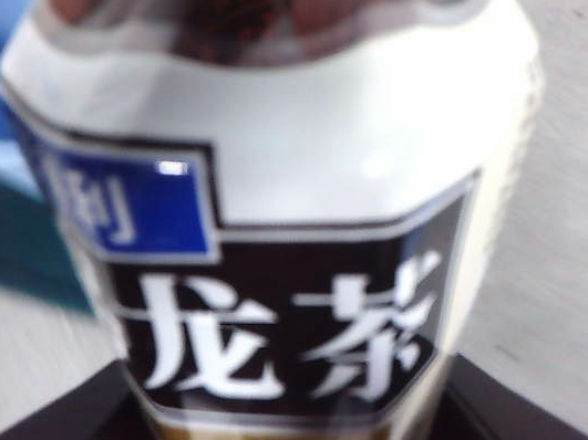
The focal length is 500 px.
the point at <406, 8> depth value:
5.4 cm.
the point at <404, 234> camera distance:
5.1 cm.
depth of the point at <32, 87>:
5.4 cm.
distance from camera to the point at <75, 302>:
24.6 cm.
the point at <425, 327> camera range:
6.6 cm.
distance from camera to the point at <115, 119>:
4.9 cm.
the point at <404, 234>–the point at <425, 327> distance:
2.1 cm.
